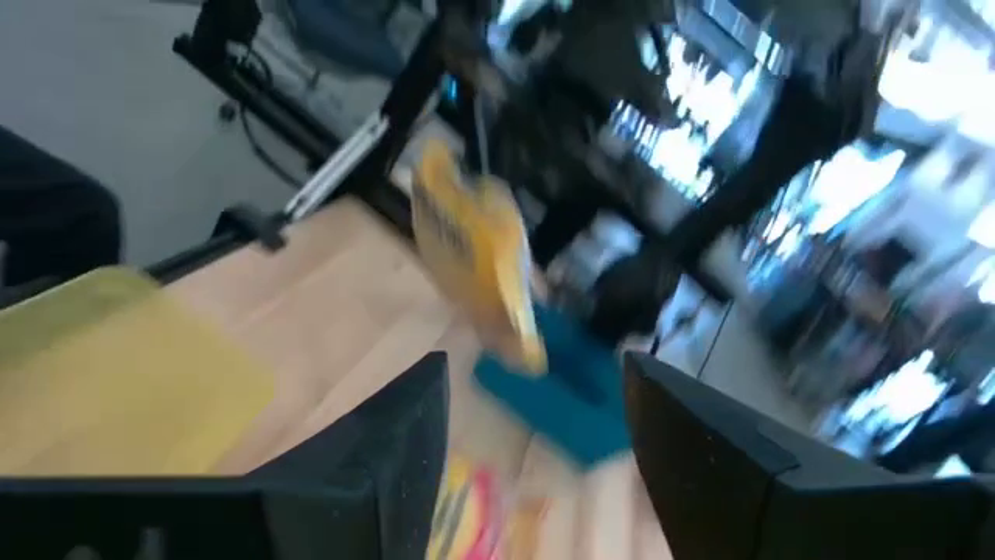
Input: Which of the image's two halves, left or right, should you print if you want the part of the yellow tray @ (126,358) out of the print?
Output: Right
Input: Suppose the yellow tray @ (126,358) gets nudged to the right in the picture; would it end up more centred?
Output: Yes
